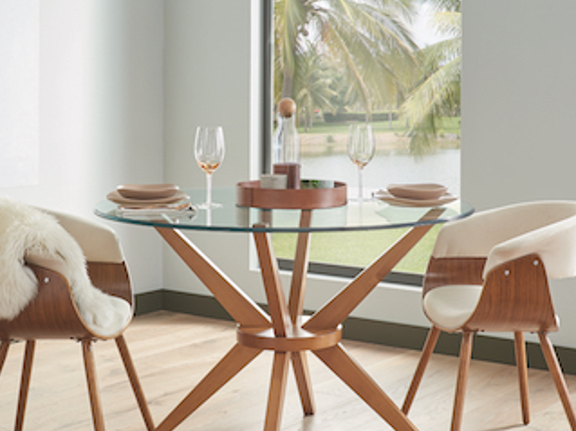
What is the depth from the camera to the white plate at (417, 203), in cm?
341.5
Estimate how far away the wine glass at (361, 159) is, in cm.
340.0
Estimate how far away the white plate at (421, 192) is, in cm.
344.9
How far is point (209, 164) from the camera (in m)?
3.326
